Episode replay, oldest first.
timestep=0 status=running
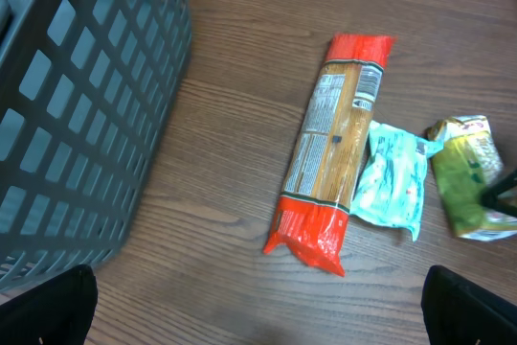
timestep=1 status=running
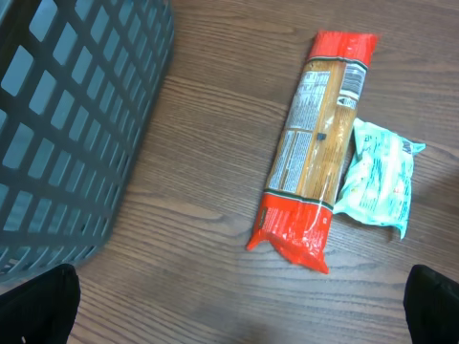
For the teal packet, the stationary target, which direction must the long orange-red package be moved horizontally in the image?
right
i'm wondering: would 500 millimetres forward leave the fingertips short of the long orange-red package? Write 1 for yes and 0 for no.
0
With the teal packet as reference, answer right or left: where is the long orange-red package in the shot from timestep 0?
left
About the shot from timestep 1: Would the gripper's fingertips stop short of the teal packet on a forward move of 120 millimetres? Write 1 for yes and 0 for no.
1
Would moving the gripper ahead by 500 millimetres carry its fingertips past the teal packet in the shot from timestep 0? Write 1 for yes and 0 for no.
1
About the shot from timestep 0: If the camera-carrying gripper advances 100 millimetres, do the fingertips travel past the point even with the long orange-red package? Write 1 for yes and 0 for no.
0
